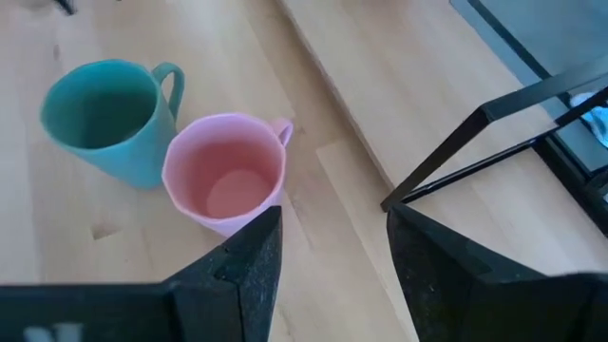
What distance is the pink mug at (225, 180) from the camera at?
It's roughly 32.0 cm from the lens.

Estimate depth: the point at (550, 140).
34.3 cm from the camera.

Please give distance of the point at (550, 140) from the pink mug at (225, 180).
Close to 35.9 cm.

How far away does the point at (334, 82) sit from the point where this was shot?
That's 33.0 cm.

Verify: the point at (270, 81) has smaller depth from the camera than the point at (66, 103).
no

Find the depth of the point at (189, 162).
Roughly 25.5 cm from the viewpoint.

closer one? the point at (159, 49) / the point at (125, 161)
The point at (125, 161), it seems.

